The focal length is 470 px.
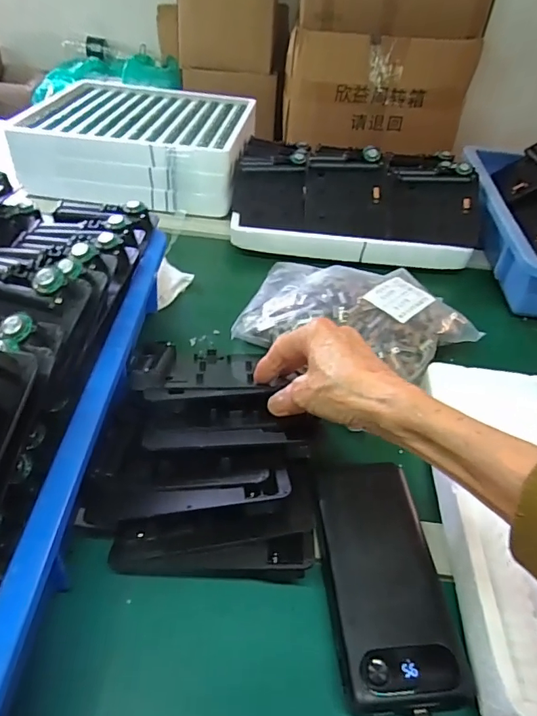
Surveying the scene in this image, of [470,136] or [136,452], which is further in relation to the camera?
[470,136]

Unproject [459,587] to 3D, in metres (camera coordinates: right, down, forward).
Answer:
(0.126, 0.152, 0.308)

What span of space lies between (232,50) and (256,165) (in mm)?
1468

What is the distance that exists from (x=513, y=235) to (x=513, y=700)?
0.50 metres

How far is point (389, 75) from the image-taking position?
1.67 m

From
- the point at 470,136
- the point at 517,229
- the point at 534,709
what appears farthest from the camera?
the point at 470,136

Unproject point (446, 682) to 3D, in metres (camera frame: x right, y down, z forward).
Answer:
(0.101, 0.183, 0.263)

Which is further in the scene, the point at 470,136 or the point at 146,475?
the point at 470,136

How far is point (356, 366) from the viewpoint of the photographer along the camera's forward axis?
28.4 centimetres

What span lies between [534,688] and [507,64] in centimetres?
209.2

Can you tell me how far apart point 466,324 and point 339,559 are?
294 mm

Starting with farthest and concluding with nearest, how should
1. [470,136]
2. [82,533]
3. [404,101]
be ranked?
1. [470,136]
2. [404,101]
3. [82,533]

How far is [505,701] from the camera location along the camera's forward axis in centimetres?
24.1

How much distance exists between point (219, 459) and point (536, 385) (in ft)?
1.05

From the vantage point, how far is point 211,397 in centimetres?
36.4

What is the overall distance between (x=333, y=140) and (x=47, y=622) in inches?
72.38

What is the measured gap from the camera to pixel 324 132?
1.78 meters

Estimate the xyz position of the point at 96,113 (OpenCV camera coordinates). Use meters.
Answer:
(-0.288, -0.407, 0.776)

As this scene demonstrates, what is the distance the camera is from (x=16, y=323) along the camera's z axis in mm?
290

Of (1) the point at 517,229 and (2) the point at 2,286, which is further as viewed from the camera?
(1) the point at 517,229

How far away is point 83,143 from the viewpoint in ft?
2.17

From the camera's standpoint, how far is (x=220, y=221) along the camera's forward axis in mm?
694

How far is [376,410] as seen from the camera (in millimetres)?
262
